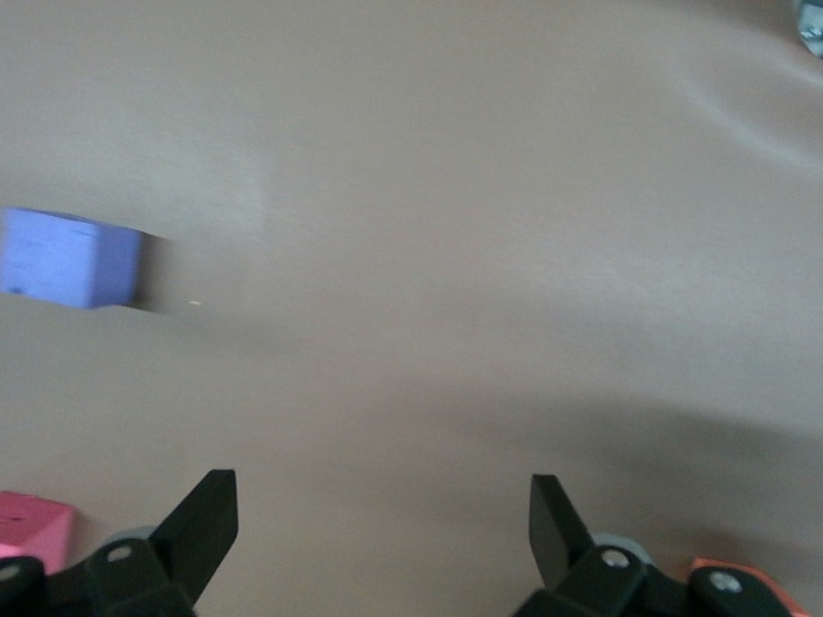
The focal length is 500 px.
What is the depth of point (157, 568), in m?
0.099
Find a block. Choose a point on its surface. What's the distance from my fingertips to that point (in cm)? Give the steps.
Where the fingertips would meet: pixel (384, 502), depth: about 16.4 cm
Block: pixel (67, 260), depth: about 33.6 cm
Forward = object depth - fingertip depth = 33.6 - 16.4 = 17.2 cm
Right of the fingertips: about -22.7 cm
Down from the fingertips: about -9.9 cm
Straight-line distance = sqrt(forward^2 + right^2 + down^2) = sqrt(17.2^2 + (-22.7)^2 + (-9.9)^2) = 30.2 cm
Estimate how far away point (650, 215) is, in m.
0.402
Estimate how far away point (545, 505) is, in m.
0.132
